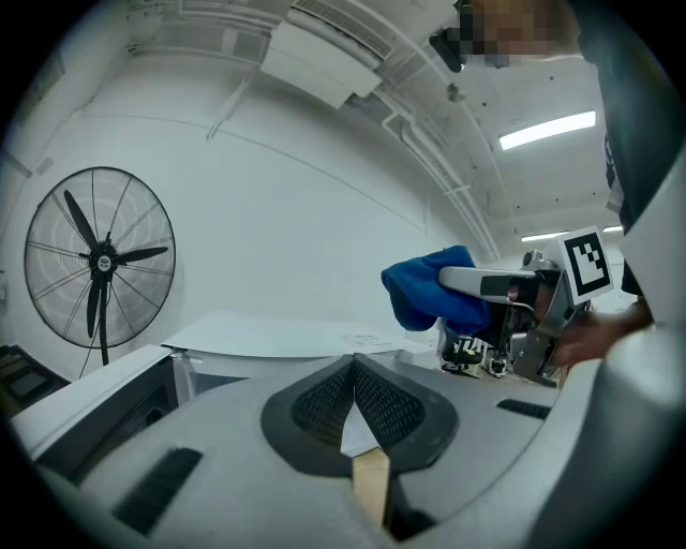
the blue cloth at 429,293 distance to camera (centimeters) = 16.7
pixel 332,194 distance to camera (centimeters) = 133.9
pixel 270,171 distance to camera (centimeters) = 104.3
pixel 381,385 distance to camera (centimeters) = 7.5
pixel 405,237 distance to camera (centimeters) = 187.1
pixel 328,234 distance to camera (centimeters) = 130.0
